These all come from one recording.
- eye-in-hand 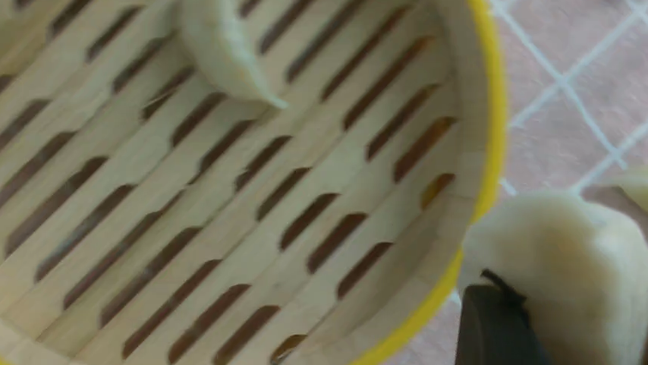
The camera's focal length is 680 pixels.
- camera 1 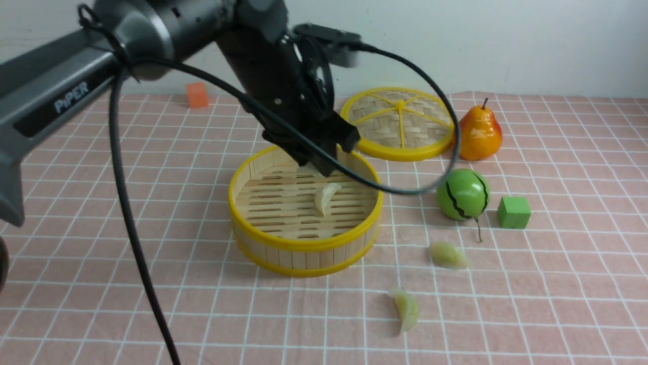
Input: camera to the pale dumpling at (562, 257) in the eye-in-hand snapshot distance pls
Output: 10.2 centimetres
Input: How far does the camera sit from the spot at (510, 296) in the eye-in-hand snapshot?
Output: 11.0 centimetres
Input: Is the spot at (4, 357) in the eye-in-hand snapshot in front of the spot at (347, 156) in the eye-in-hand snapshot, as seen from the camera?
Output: Yes
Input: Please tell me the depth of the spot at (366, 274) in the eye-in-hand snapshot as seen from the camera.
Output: 26.5 centimetres
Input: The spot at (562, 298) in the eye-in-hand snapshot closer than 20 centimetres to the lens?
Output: Yes
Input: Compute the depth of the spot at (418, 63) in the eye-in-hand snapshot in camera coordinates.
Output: 25.8 centimetres
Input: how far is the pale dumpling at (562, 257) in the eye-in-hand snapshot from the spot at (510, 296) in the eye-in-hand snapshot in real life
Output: 1.2 centimetres
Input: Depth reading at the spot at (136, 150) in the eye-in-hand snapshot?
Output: 25.9 centimetres
